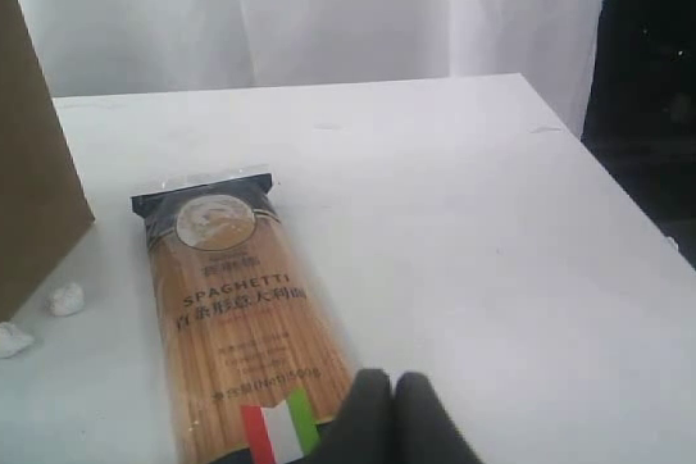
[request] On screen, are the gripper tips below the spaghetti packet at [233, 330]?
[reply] yes
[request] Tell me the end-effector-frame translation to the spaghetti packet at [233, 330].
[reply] 0.081 meters to the left, 0.084 meters down, 0.198 meters forward
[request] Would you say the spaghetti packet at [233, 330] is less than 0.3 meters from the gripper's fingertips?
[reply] yes
